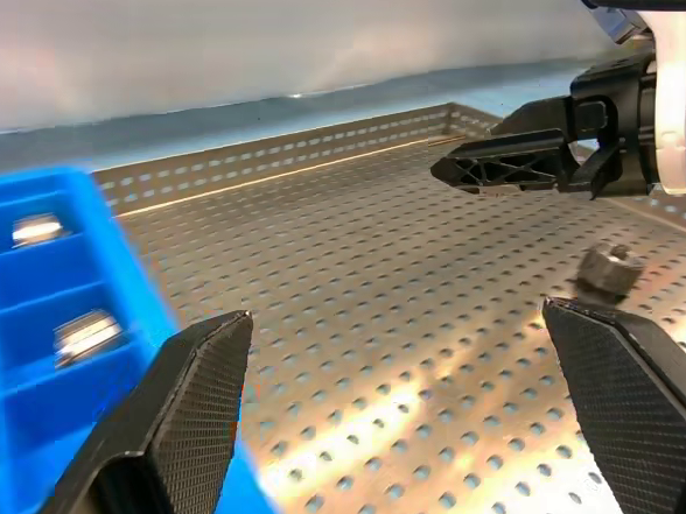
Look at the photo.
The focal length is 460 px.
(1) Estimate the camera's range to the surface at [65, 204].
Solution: 29.3 cm
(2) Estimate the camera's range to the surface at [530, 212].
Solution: 39.8 cm
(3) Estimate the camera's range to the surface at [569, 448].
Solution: 20.8 cm
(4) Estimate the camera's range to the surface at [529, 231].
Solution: 37.2 cm
